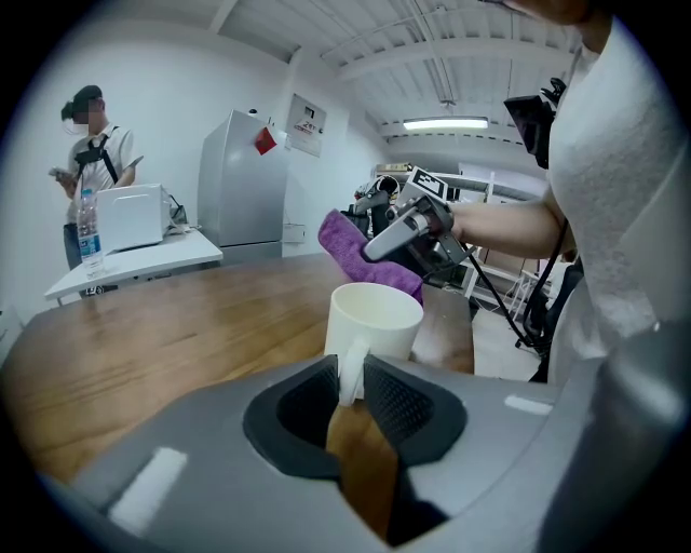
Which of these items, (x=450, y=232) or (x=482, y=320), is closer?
(x=450, y=232)

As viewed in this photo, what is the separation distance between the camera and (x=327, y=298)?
1.111ft

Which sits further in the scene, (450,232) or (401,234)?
(450,232)

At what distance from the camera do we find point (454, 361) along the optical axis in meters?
0.199

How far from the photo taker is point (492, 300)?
7.293ft

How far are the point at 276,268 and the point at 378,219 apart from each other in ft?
3.629

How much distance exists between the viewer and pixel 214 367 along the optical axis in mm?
140

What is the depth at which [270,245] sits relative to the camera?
1225mm

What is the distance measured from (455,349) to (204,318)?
411 mm

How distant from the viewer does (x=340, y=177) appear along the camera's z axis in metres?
2.178

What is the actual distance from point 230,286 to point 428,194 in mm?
424

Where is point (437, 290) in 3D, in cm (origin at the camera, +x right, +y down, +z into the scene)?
(27.8, 4.4, 47.6)

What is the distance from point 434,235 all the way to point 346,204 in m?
2.454

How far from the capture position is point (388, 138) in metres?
2.940

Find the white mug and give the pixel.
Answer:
(375,321)

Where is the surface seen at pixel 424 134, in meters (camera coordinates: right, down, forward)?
(1.539, -2.895, 2.525)

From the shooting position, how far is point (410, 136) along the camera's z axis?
2.718 m

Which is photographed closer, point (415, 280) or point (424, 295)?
point (415, 280)
